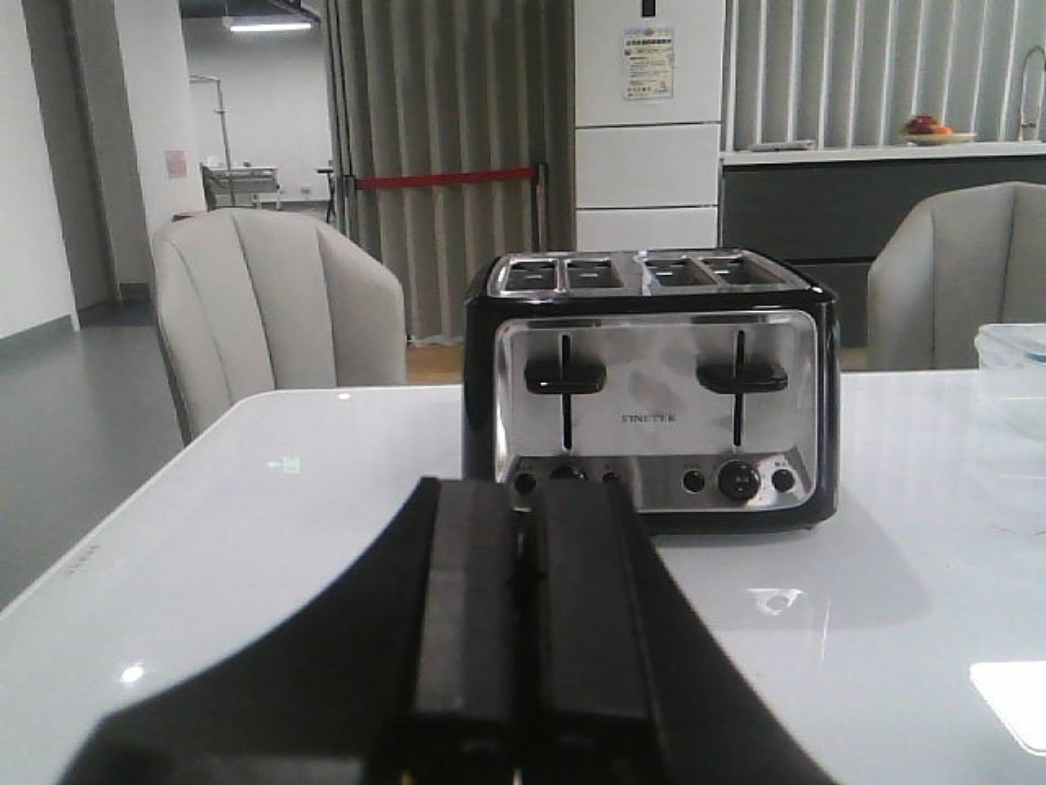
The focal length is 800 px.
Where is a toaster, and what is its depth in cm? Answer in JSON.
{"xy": [670, 375], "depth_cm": 53.4}
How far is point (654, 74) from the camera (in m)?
3.167
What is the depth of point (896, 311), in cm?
161.9
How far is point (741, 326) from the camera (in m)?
0.521
